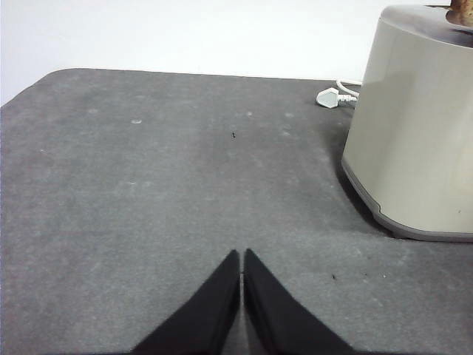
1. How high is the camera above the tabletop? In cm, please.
Around 21.1 centimeters.
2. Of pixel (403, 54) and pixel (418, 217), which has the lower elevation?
Pixel (418, 217).
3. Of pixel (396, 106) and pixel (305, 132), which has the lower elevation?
Pixel (305, 132).
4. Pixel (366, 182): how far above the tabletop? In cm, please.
Around 3.7 centimeters.
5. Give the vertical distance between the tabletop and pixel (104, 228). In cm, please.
Around 0.0 centimeters.
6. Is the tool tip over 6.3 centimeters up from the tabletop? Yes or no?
Yes.
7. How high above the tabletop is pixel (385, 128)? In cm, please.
Around 9.5 centimeters.
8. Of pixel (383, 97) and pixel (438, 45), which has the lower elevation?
Pixel (383, 97).
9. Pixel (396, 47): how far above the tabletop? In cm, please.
Around 15.9 centimeters.
